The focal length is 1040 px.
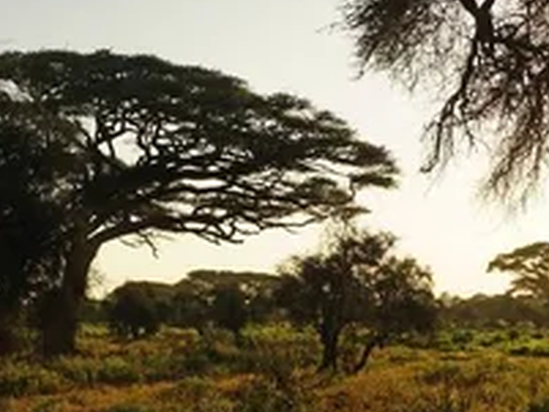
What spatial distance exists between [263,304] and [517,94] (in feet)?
159

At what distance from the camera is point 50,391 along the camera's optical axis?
2334cm

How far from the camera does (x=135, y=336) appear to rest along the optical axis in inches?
1909

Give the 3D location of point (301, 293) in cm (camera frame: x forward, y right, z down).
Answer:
(3447, 81, 284)

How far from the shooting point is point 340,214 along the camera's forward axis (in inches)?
1519

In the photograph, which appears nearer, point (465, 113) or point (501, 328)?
point (465, 113)

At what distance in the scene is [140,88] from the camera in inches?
1310

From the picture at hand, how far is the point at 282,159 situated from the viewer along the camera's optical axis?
36.3m

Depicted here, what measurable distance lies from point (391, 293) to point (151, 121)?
377 inches

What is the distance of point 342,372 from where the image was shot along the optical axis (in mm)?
30395

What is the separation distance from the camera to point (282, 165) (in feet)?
120

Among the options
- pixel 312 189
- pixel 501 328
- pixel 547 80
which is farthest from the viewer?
pixel 501 328

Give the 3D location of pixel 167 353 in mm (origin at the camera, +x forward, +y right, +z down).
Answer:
(34015, -3487, 4843)

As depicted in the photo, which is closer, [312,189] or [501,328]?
[312,189]

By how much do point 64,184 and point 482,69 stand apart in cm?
1338

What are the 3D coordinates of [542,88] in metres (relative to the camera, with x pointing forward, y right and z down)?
(11.96, 2.81, -1.26)

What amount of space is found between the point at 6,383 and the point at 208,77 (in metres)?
14.4

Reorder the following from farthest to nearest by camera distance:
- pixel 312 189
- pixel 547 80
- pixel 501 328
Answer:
1. pixel 501 328
2. pixel 312 189
3. pixel 547 80

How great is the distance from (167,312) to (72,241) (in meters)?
40.5

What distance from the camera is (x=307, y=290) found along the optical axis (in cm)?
3432

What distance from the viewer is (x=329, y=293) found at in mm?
33839

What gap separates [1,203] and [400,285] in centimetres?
1738
